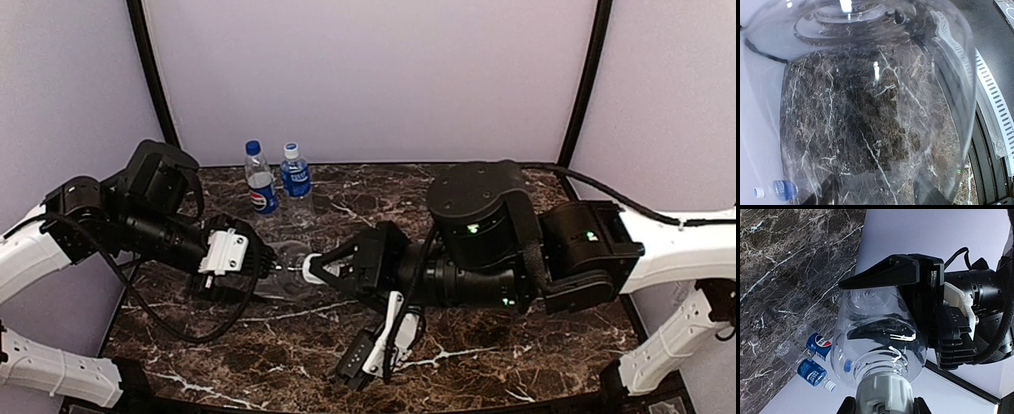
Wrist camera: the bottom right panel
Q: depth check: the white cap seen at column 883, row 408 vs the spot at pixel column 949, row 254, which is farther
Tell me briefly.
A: My answer is the spot at pixel column 949, row 254.
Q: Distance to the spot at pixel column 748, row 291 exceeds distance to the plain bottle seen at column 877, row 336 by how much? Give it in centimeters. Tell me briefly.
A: By about 18.9 centimetres.
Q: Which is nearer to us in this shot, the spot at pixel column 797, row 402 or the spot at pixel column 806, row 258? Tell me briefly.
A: The spot at pixel column 806, row 258, I think.
